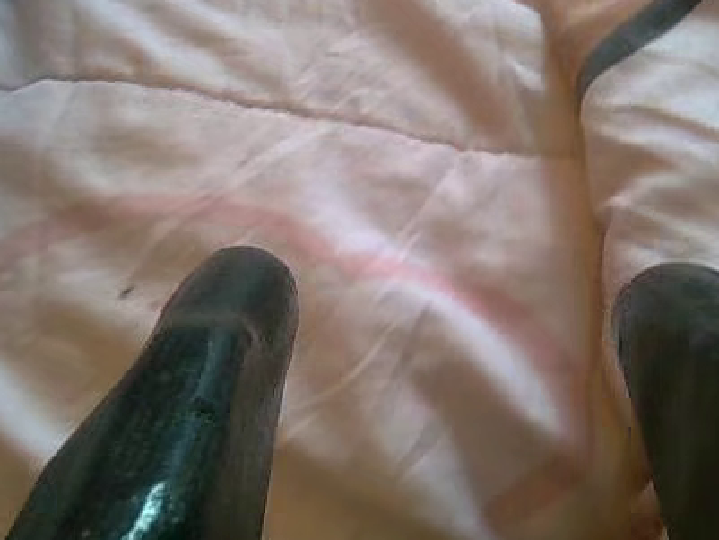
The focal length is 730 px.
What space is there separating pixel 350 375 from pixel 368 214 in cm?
4.7

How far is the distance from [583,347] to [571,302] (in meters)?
0.013

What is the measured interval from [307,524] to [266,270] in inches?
4.65

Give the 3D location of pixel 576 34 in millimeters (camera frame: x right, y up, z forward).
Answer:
(64, 70, 210)

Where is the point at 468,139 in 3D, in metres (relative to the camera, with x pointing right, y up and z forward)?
(0.033, 0.039, 0.217)

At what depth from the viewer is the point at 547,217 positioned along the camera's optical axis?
202mm

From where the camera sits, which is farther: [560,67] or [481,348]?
[560,67]

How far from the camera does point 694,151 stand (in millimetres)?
174

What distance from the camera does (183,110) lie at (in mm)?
226

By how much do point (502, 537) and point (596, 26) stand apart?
0.477 ft

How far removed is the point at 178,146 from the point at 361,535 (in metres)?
0.123

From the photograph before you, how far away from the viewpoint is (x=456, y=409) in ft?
0.617

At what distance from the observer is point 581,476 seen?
0.590ft

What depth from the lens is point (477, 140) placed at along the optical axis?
8.52 inches

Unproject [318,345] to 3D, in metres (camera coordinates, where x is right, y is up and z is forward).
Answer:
(-0.011, -0.020, 0.195)

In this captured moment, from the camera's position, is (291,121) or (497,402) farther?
(291,121)

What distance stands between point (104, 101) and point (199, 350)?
181 millimetres

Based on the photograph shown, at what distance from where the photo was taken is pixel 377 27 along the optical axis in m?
0.235

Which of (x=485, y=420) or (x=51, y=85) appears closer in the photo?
(x=485, y=420)

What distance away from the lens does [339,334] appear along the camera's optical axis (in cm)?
19.5

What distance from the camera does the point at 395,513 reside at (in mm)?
191
